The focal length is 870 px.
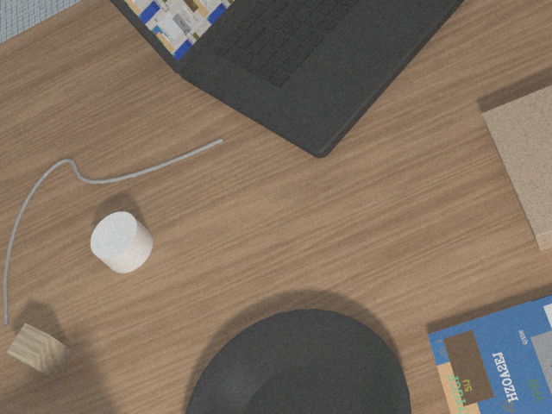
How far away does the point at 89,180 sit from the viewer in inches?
36.65

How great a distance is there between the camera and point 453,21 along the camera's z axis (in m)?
0.848

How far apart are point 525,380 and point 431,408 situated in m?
0.073

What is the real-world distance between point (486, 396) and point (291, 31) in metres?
0.448

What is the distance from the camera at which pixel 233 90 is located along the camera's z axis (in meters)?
0.903

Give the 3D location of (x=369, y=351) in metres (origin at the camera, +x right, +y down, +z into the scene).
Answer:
(0.073, 0.112, 0.679)

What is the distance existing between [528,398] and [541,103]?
0.822ft

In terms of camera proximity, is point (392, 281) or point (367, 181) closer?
point (392, 281)

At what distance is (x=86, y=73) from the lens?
1038 millimetres

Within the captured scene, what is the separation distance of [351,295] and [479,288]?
0.350ft

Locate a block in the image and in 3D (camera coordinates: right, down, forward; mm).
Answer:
[39, 351], at (-216, 132, 790)

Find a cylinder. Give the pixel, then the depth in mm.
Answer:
(122, 242), 827 mm

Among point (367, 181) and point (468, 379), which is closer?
point (468, 379)

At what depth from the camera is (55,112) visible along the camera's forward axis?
102.3 cm

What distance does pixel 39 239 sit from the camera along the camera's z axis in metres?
0.920

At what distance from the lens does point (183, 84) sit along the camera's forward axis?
37.69 inches

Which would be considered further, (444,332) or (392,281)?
(392,281)

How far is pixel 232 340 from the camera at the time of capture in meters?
0.727

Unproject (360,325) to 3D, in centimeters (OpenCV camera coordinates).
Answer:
(6.7, 9.3, 68.7)
